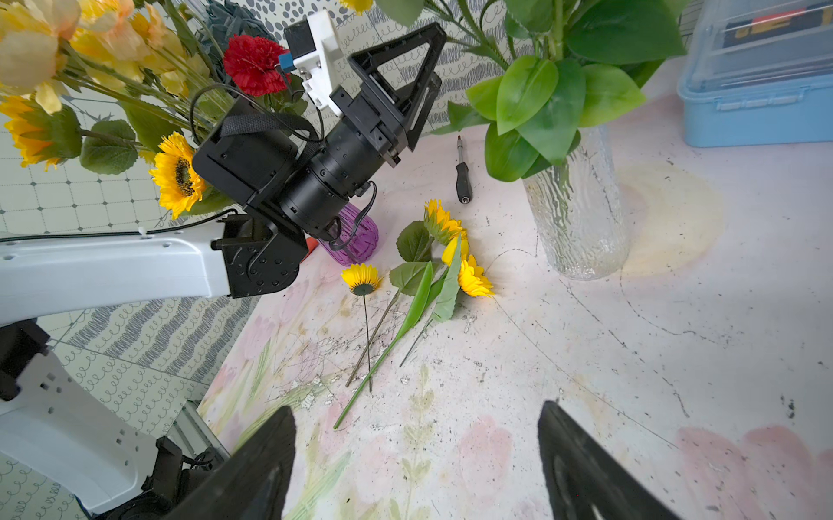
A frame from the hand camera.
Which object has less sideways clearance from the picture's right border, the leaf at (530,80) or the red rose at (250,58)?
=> the leaf
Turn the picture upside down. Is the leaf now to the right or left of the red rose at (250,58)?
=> left
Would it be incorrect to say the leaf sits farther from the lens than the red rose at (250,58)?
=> yes
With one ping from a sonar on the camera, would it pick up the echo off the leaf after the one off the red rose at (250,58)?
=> no
